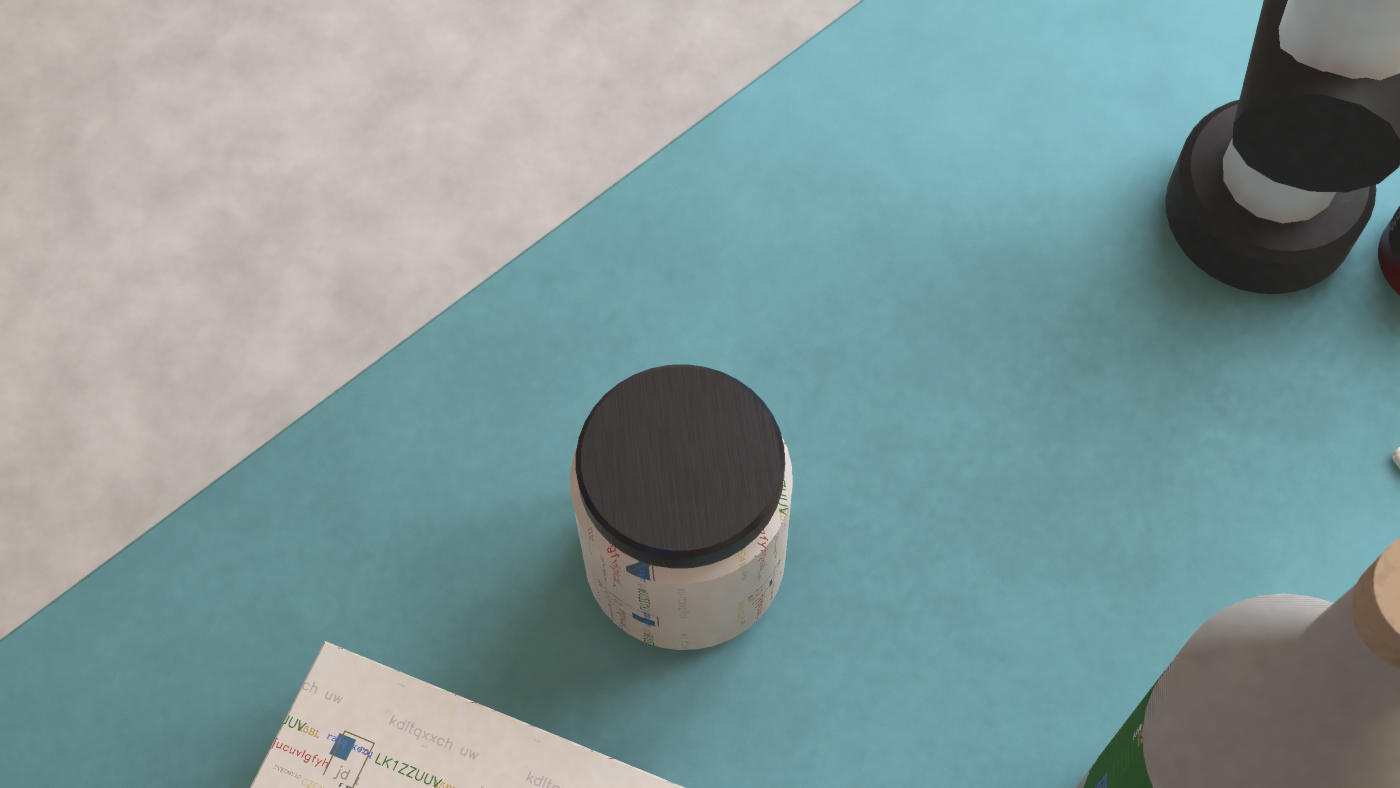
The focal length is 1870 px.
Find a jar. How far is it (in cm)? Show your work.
Position in the image: (682, 505)
Edge pixels: (577, 527), (792, 485)
Span in the image = √((792 − 577)² + (527 − 485)²) = 219 px
Actual span ≈ 7.9 cm
Distance from the camera = focal length × actual span ÷ span in the image = 1870 × 7.9 ÷ 219 = 67.5 cm
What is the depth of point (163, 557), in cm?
76.3
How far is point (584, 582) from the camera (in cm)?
75.7
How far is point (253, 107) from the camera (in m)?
1.76
